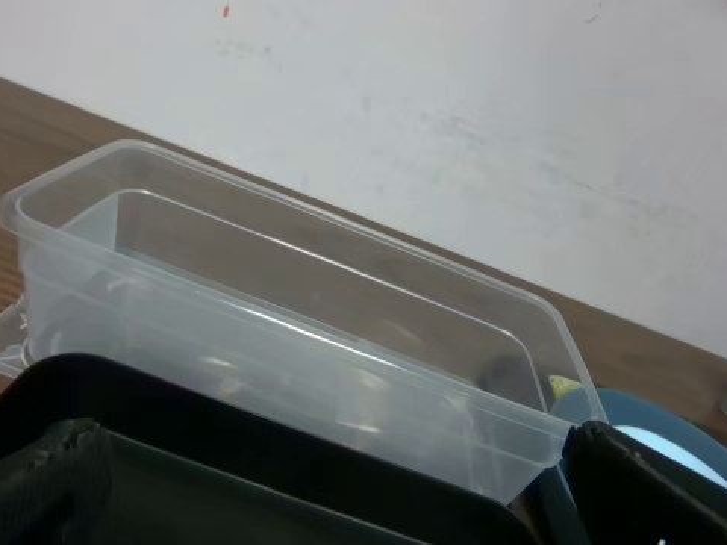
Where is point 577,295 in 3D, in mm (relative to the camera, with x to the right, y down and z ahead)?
(281, 31, 661)

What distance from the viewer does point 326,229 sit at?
1.112ft

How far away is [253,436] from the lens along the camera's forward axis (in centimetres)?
25.2

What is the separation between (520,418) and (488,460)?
3.7 cm

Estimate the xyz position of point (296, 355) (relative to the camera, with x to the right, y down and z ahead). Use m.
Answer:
(-0.032, 0.039, 0.233)

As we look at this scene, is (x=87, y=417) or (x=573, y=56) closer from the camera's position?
(x=87, y=417)

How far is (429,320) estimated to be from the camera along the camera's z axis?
367mm

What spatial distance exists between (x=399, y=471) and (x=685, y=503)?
0.667 feet

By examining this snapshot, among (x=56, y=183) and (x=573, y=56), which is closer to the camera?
(x=56, y=183)

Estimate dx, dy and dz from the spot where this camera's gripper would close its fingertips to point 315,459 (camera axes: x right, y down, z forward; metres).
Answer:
(-0.019, 0.064, 0.160)

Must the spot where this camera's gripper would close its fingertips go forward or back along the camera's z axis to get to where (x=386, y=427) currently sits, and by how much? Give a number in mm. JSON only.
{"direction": "forward", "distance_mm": 160}

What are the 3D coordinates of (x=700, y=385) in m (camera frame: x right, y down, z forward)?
(0.392, 0.132, 0.588)

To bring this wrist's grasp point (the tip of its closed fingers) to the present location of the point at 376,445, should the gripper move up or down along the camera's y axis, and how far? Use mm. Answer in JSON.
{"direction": "down", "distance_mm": 59}

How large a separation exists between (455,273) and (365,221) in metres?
0.290

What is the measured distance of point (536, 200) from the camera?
604 millimetres

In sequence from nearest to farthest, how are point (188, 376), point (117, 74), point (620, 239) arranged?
point (188, 376)
point (117, 74)
point (620, 239)

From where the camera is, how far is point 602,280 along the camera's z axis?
64.8cm

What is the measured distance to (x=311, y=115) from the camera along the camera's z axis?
572 millimetres

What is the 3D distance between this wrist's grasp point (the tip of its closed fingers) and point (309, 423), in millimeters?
176

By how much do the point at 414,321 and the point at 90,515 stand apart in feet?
0.977

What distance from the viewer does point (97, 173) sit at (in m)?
0.289

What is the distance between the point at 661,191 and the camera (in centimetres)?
58.8

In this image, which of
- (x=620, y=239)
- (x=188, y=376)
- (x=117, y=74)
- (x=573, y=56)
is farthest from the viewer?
(x=620, y=239)

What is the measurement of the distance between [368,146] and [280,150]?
107 mm

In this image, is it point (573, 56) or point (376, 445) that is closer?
point (376, 445)

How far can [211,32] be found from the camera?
536mm
